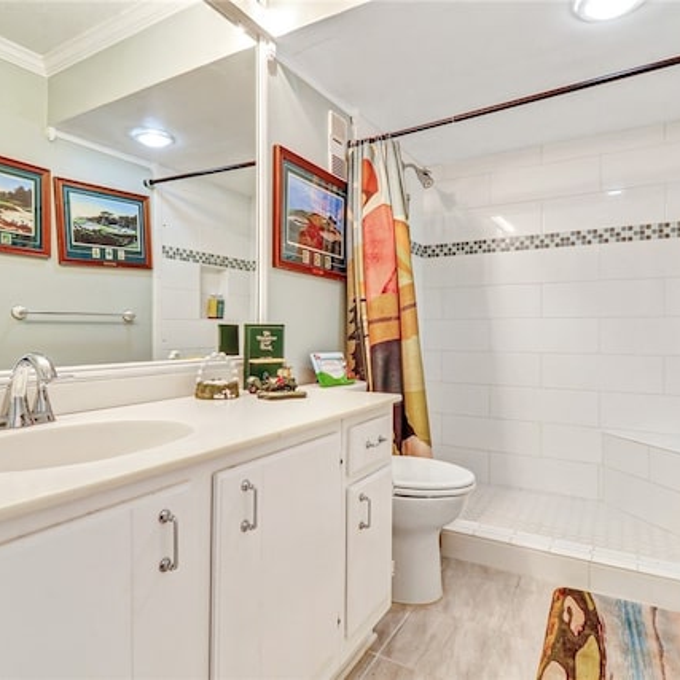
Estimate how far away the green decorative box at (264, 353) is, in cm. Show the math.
Edges: (264, 323), (264, 380)
Actual size ~ 21.4 cm
Size in the image = 380 - 323 = 57 px
Focal length ~ 450 px
Depth = focal length * actual size / size in the image = 450 * 21.4 / 57 = 168.9 cm
